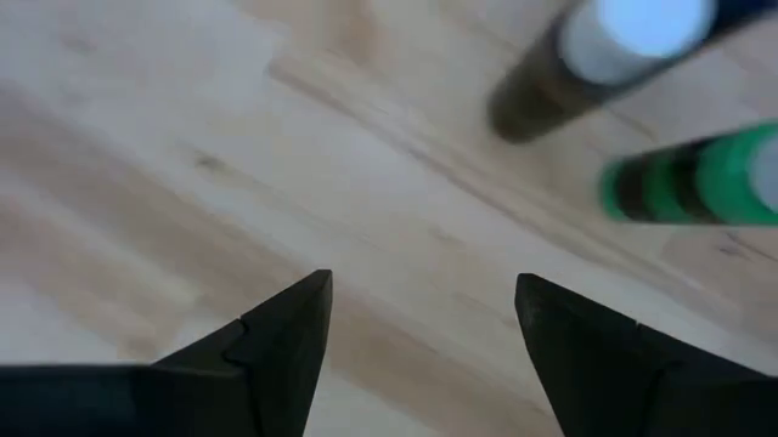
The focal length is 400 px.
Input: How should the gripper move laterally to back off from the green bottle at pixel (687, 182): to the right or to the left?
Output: left
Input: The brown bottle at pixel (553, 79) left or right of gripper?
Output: right
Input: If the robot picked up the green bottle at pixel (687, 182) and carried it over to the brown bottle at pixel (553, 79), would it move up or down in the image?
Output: up
